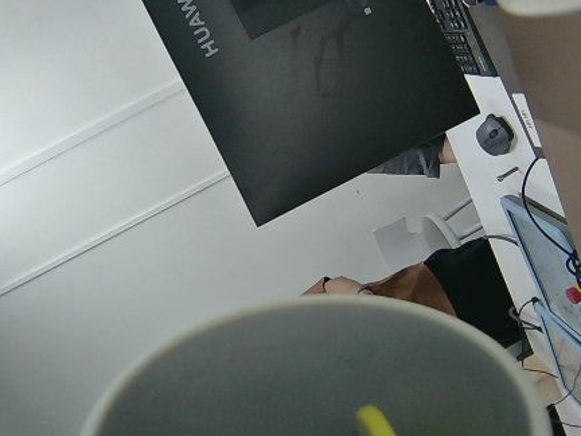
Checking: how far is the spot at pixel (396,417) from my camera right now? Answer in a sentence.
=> The depth is 16 cm.
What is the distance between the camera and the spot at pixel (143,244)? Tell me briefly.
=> 275 cm.
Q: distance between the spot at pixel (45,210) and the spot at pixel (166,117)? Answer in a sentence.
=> It's about 66 cm.
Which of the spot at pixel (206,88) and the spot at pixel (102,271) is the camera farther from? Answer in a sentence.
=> The more distant is the spot at pixel (102,271).
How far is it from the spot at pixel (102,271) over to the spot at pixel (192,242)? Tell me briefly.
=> ~42 cm
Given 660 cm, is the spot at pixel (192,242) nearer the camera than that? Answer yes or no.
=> yes
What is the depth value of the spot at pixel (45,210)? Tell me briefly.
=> Around 263 cm.
